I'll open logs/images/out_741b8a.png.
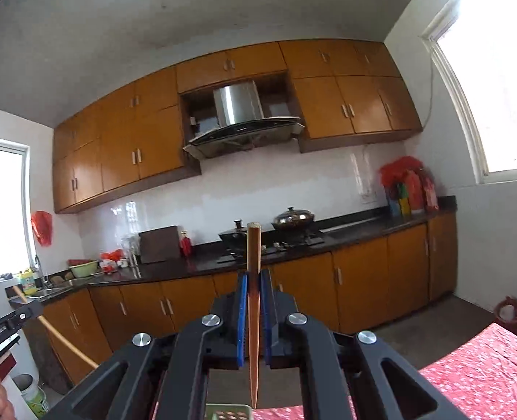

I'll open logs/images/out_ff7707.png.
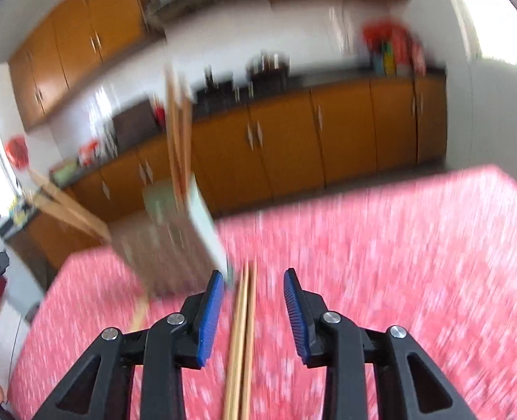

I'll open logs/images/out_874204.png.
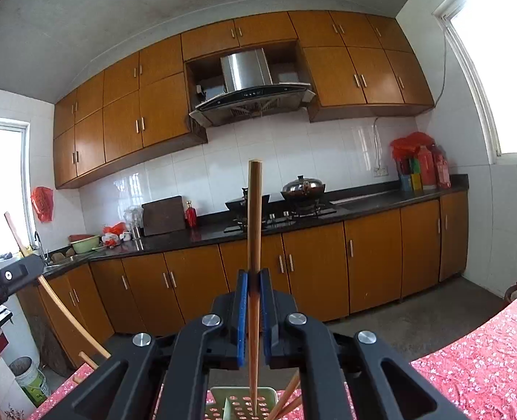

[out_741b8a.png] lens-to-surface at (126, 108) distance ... 1.61 m
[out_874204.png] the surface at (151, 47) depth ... 1.42 m
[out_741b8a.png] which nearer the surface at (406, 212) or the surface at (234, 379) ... The surface at (234, 379)
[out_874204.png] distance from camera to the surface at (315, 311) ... 1.35 m
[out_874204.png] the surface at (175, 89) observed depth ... 1.45 m
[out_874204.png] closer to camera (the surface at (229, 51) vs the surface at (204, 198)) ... The surface at (229, 51)
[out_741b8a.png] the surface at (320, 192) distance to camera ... 1.92 m
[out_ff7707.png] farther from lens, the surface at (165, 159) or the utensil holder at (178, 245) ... The surface at (165, 159)
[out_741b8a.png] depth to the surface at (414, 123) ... 1.53 m
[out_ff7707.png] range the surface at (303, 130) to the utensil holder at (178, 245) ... 1.25 m
